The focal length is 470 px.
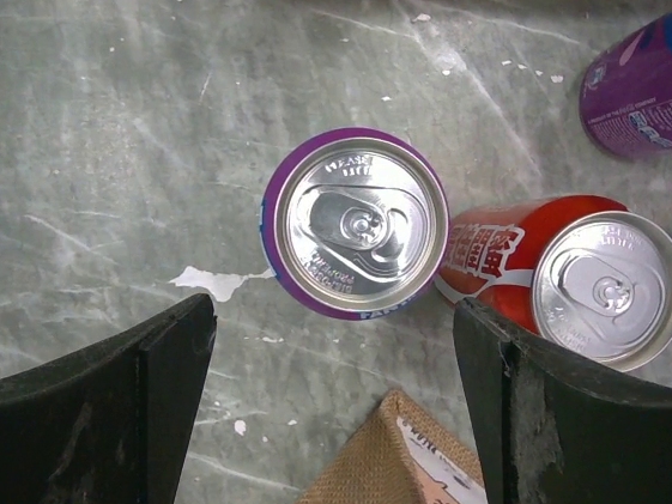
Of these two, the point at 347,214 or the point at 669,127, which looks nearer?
the point at 347,214

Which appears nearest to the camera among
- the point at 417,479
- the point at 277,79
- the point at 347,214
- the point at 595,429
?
the point at 595,429

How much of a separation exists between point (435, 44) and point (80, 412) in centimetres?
24.8

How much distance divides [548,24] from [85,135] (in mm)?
260

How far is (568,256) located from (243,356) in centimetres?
17.7

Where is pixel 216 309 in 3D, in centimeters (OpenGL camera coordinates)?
(-6.5, -3.1, -25.9)

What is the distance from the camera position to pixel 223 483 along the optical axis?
10.46 inches

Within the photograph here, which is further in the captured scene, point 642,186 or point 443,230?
point 642,186

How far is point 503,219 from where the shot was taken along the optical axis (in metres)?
0.184

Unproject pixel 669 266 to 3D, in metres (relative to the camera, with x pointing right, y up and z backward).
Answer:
(0.112, -0.005, -0.153)

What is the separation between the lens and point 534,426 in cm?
8.7

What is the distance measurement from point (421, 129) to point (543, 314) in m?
0.140

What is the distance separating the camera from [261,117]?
254mm

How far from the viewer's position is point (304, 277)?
147 mm

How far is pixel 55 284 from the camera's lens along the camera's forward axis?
255mm

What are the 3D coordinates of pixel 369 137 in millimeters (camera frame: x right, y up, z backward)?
(11, 36, -147)

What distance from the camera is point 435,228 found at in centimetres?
14.9

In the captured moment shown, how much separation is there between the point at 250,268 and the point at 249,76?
104mm

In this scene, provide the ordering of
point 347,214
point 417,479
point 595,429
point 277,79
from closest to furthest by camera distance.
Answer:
1. point 595,429
2. point 347,214
3. point 417,479
4. point 277,79

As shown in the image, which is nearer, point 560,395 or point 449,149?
point 560,395

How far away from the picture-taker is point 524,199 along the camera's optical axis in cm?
26.3

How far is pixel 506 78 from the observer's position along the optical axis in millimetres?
258

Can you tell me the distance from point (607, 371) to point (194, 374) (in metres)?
0.099
